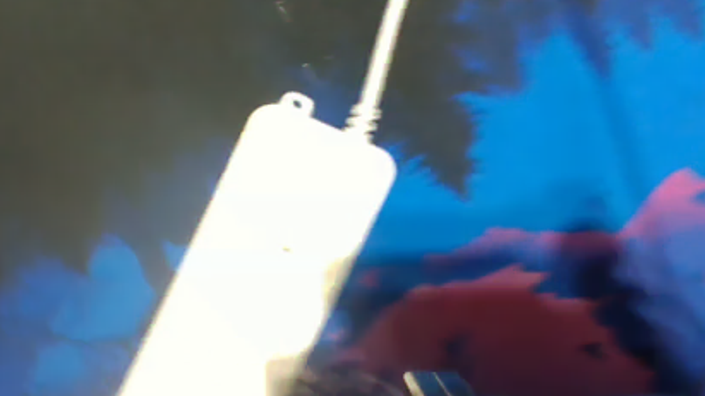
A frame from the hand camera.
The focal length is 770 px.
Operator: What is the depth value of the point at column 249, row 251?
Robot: I'd say 389 millimetres.
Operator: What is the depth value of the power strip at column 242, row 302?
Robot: I'd say 392 millimetres.
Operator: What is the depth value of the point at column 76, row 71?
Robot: I'd say 377 millimetres.
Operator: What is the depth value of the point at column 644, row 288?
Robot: I'd say 403 millimetres.
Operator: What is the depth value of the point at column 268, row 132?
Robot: I'd say 383 millimetres.
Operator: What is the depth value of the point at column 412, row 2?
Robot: I'd say 383 millimetres.
